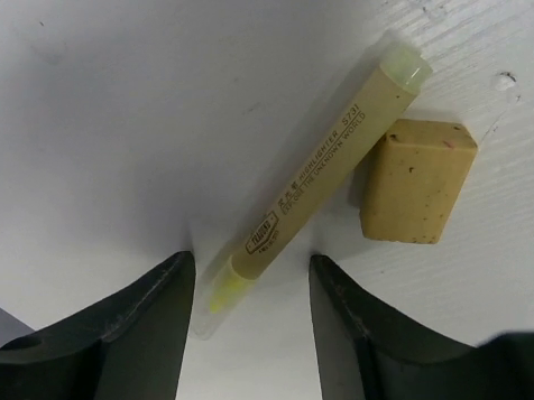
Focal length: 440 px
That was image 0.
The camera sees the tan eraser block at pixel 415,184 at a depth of eleven centimetres.
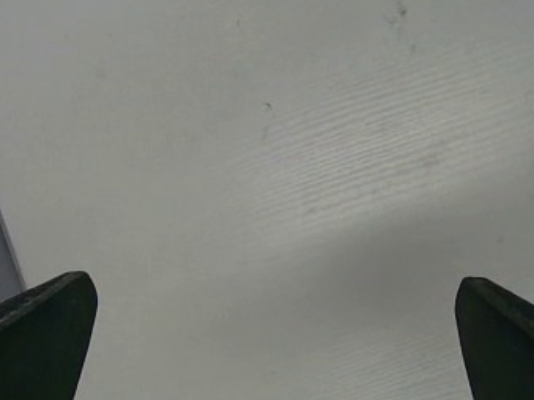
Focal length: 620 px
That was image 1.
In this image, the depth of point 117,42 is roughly forty centimetres.
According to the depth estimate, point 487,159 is thirty-five centimetres from the camera.
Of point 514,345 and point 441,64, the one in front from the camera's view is point 514,345.
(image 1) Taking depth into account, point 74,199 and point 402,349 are twenty-three centimetres apart.
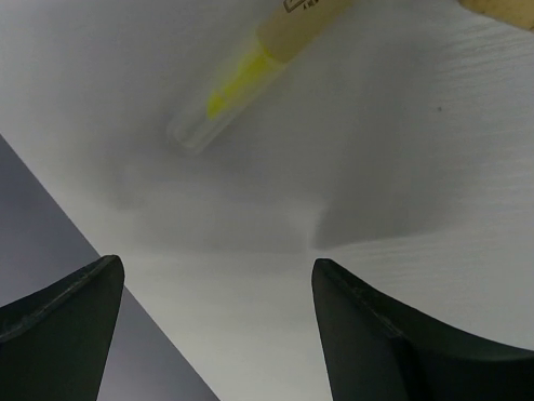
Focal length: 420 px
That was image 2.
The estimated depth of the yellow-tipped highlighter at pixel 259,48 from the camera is ten centimetres.
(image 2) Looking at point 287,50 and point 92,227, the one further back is point 92,227.
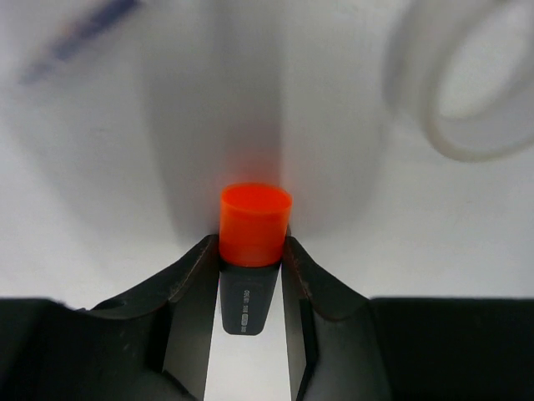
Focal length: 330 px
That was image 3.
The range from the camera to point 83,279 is seventeen centimetres.
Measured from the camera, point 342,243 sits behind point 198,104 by five centimetres.
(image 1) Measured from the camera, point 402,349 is thirty-six centimetres away.
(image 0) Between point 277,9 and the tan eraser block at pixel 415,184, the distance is five centimetres.
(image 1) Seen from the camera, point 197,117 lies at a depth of thirty-nine centimetres.
